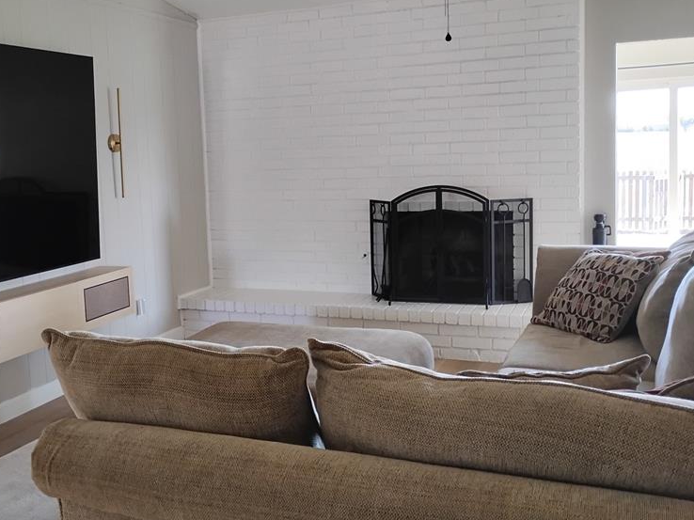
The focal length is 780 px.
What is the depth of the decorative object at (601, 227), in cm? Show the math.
Endpoints: (603, 213), (600, 245)
Physical span ≈ 19.7 cm
Span in the image = √((603 − 600)² + (245 − 213)²) = 32 px
Depth = focal length × physical span / span in the image = 780 × 19.7 / 32 = 480.2 cm
